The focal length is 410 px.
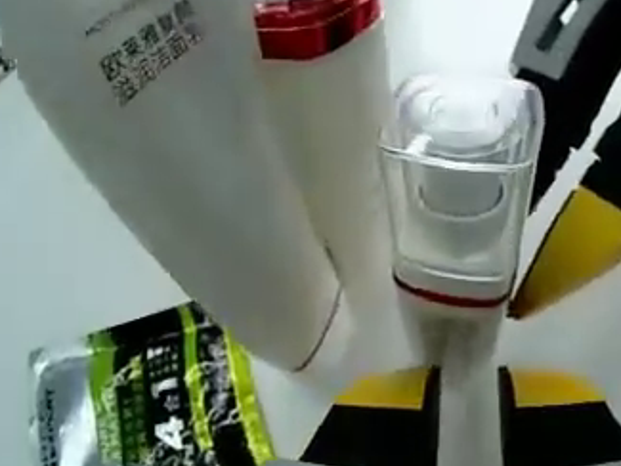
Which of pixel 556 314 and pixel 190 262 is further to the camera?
pixel 556 314

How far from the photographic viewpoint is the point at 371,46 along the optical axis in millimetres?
100

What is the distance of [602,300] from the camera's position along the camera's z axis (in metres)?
0.146

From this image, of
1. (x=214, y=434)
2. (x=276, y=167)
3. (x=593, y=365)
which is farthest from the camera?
(x=214, y=434)

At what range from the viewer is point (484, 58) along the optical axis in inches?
11.42

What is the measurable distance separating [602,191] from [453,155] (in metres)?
0.050

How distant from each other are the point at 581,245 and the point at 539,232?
0.327 feet

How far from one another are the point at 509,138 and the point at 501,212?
0.048 ft

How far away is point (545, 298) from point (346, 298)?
98mm

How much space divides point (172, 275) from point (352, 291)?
104mm

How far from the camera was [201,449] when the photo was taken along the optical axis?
15.4 cm

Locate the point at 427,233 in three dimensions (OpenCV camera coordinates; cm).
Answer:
(2.4, 0.0, 8.1)

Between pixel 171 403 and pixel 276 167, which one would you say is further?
pixel 171 403

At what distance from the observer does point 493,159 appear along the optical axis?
6.6 cm

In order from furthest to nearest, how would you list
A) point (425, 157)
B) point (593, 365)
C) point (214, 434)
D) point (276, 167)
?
point (214, 434) > point (593, 365) > point (276, 167) > point (425, 157)

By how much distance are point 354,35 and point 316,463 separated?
0.097 meters

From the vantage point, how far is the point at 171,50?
6.4 cm

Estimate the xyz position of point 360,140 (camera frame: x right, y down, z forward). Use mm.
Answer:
(14, -27, 115)

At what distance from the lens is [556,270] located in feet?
0.309

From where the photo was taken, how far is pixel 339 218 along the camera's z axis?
0.442 ft

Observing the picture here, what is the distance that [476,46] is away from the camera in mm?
304

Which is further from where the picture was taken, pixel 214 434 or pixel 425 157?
pixel 214 434

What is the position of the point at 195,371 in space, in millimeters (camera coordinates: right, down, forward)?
(-58, 63, 178)
